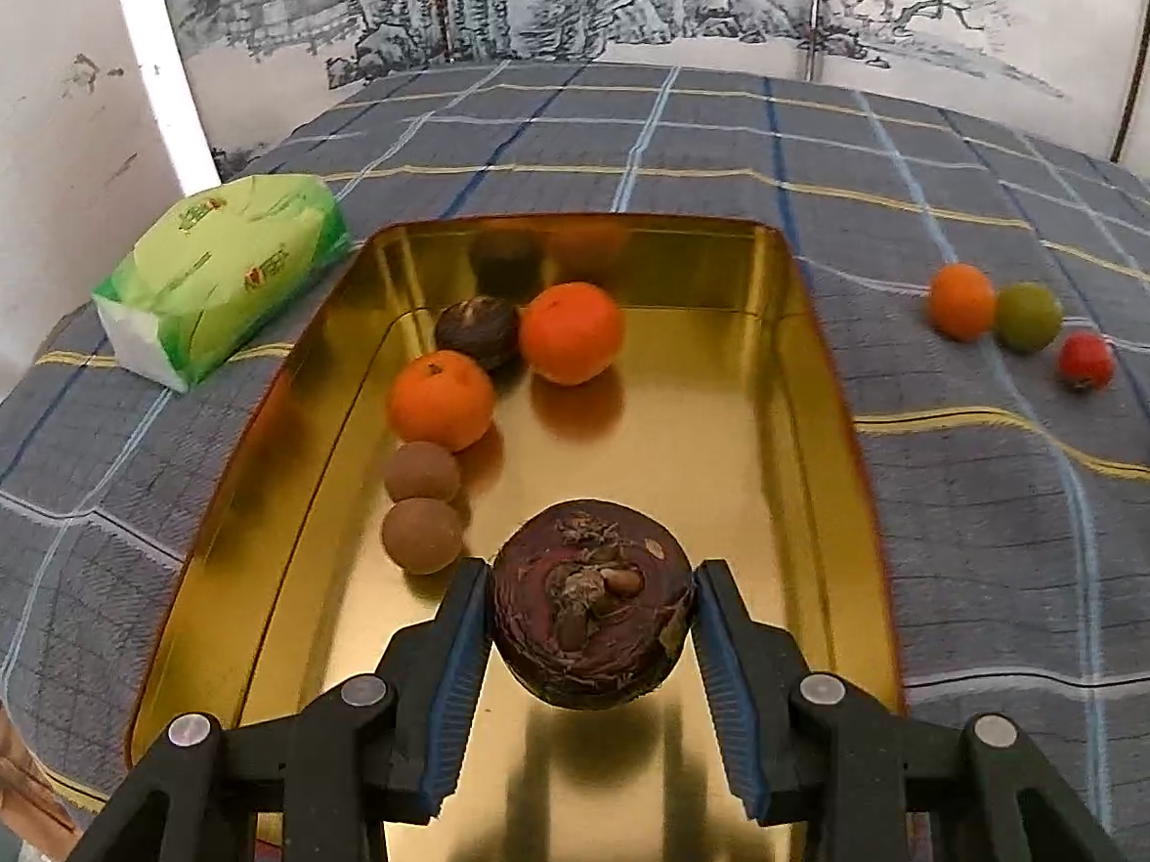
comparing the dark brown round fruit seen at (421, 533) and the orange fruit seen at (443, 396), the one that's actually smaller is the dark brown round fruit.
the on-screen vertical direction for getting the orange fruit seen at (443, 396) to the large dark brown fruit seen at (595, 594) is down
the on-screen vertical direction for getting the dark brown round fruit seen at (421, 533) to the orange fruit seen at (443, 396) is up
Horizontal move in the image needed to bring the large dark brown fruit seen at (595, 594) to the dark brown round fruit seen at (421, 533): left.
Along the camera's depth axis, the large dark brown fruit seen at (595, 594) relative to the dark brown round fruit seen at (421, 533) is closer.
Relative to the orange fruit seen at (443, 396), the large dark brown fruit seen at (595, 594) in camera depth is closer.
